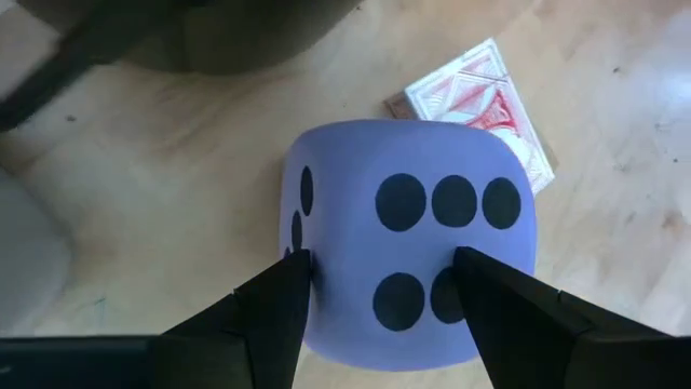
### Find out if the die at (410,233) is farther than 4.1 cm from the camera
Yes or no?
Yes.

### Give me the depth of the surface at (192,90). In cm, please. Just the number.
15.2

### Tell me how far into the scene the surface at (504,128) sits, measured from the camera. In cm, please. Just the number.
19.5

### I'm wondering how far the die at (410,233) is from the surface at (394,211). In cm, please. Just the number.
0.8

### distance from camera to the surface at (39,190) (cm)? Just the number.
13.2

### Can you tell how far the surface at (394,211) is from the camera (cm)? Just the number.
9.8

